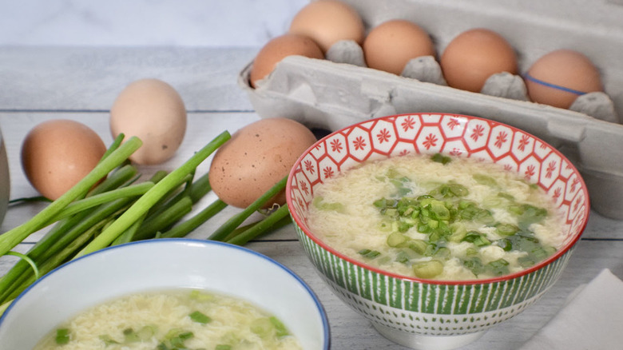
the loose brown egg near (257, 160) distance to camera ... 49.9 cm
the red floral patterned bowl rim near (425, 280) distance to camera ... 37.6 cm
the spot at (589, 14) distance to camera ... 56.7 cm
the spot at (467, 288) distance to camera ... 37.8 cm
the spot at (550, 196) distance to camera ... 45.3 cm
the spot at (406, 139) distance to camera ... 49.2 cm
